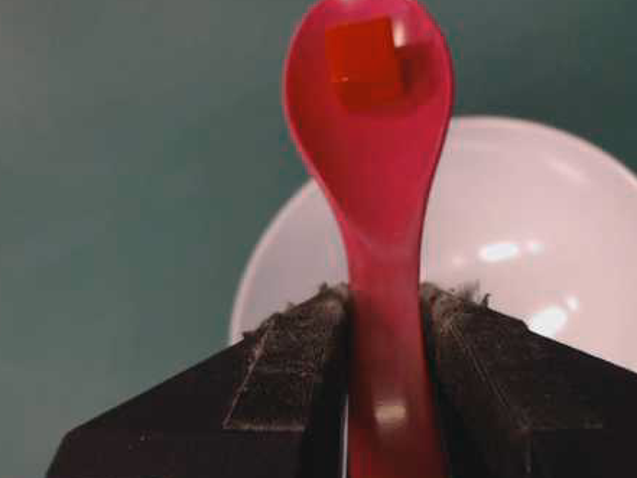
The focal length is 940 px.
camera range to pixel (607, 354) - 33 centimetres
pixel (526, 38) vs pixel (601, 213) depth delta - 11 centimetres
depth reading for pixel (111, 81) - 50 centimetres
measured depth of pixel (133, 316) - 43 centimetres
